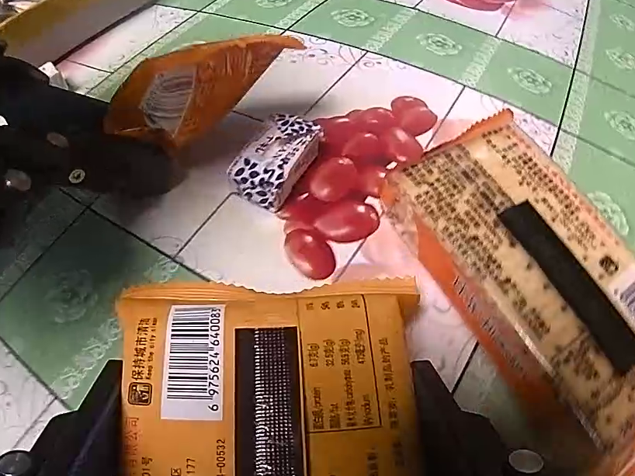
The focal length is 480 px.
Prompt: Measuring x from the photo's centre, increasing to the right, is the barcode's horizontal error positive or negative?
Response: Negative.

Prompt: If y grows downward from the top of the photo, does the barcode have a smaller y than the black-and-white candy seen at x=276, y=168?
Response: No.

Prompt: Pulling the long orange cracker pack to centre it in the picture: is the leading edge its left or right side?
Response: Left.

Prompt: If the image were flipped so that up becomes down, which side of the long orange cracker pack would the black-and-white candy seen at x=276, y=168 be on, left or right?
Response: Left.

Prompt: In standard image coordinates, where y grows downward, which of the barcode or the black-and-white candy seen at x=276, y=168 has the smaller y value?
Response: The black-and-white candy.

